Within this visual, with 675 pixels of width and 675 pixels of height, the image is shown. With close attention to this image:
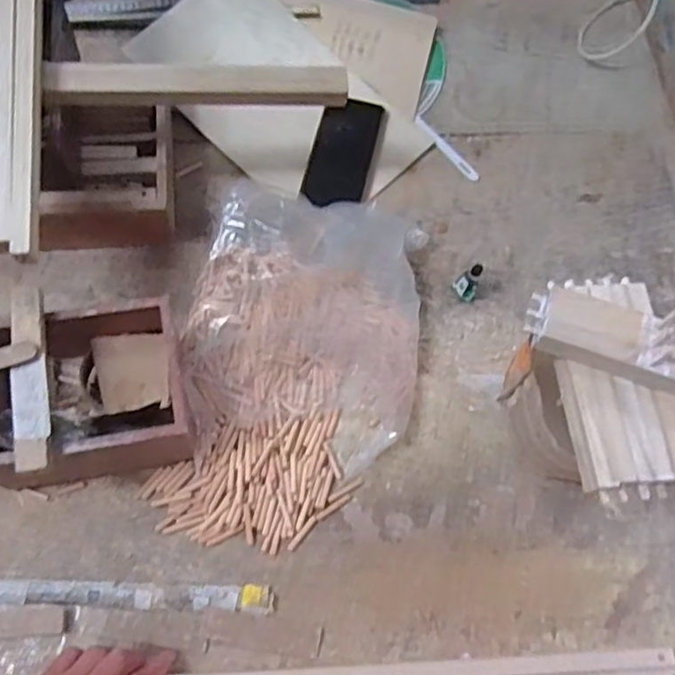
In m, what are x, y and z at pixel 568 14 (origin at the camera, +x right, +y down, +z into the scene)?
(0.304, -0.427, 0.919)

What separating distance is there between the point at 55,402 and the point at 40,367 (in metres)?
0.087

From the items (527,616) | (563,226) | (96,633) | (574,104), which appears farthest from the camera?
(574,104)

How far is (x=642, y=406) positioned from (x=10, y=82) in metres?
0.609

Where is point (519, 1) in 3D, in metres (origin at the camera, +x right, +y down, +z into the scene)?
(0.239, -0.447, 0.920)

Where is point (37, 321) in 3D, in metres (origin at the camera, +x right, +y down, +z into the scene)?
(-0.271, -0.012, 0.534)

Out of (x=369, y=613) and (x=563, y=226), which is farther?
(x=563, y=226)

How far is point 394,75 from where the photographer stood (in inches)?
33.02

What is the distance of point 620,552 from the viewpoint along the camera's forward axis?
0.605 m

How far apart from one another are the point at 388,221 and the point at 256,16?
33.8 cm

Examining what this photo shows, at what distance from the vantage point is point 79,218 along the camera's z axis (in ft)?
2.225

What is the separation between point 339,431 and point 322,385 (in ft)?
0.167

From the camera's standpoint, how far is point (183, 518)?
56.3 cm

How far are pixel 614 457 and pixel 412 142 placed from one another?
1.526 feet

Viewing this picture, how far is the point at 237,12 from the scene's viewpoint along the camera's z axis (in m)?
0.810

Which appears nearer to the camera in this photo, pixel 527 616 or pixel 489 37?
pixel 527 616

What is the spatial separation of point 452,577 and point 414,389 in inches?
7.47

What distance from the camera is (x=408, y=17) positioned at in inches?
33.83

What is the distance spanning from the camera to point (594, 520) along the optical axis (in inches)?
24.34

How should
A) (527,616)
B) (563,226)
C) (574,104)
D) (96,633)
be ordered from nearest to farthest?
(96,633) → (527,616) → (563,226) → (574,104)

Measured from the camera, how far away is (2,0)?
22.61 inches

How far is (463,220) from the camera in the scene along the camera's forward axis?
2.531 feet
